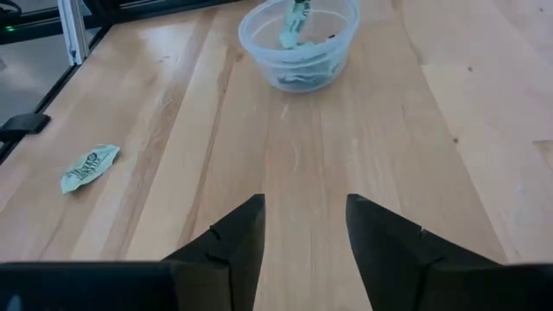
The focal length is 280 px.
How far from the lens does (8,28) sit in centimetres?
48.1

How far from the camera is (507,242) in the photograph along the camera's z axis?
0.15 m

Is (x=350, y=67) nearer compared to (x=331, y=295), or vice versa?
(x=331, y=295)

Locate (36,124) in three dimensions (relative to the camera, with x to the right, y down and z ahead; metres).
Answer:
(-0.263, -0.035, 0.300)

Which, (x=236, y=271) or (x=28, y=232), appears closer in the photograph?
(x=236, y=271)

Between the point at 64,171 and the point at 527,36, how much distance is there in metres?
0.44

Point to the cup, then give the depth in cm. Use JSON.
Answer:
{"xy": [299, 53], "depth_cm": 21.3}

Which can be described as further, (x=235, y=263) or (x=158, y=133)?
(x=158, y=133)

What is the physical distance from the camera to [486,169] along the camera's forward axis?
0.18m

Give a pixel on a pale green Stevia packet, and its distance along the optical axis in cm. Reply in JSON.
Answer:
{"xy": [296, 20], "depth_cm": 25.7}

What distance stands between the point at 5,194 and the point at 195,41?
0.26 metres

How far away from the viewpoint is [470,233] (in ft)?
0.52

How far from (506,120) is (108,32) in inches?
20.46

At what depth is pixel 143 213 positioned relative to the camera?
208mm

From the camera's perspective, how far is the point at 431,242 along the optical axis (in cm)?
6.7

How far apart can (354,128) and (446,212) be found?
88 mm

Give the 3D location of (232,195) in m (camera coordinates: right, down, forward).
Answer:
(-0.033, 0.028, 0.203)

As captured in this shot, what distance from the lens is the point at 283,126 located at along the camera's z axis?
237 mm

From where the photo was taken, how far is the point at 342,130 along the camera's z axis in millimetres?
222
